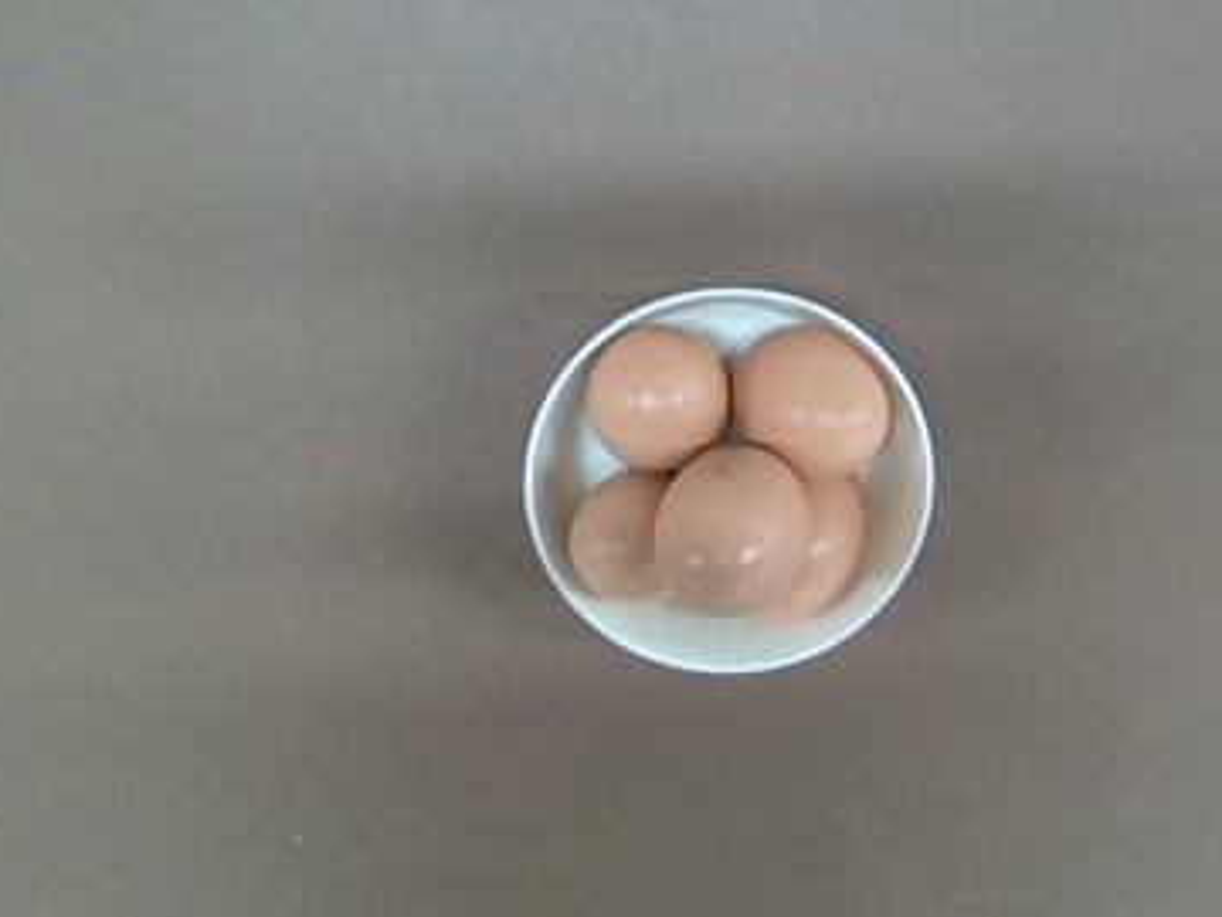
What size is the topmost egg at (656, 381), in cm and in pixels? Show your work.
Actual span: about 4.1 cm
Edge pixels: (656, 327), (656, 470)
Apparent span = 470 - 327 = 143 px
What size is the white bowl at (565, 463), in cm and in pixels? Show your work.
Actual span: about 12.2 cm
Edge pixels: (524, 482), (931, 482)
Apparent span = 931 - 524 = 407 px
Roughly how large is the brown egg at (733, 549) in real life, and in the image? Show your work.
Actual span: about 5.0 cm
Edge pixels: (733, 446), (733, 613)
Apparent span = 613 - 446 = 167 px
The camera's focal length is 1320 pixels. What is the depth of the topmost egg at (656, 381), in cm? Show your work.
Distance = focal length * actual span / apparent span = 1320 * 4.1 / 143 = 37.8 cm
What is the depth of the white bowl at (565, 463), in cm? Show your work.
Distance = focal length * actual span / apparent span = 1320 * 12.2 / 407 = 39.6 cm
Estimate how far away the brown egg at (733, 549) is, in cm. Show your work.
Distance = focal length * actual span / apparent span = 1320 * 5.0 / 167 = 39.5 cm
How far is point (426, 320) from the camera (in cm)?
41.5
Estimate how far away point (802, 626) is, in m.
0.407
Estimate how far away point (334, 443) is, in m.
0.428
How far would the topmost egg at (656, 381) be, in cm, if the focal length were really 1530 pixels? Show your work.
Distance = focal length * actual span / apparent span = 1530 * 4.1 / 143 = 43.9 cm
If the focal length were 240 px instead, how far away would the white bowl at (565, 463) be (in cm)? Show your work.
Distance = focal length * actual span / apparent span = 240 * 12.2 / 407 = 7.2 cm
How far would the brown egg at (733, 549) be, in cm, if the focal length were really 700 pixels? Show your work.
Distance = focal length * actual span / apparent span = 700 * 5.0 / 167 = 21.0 cm
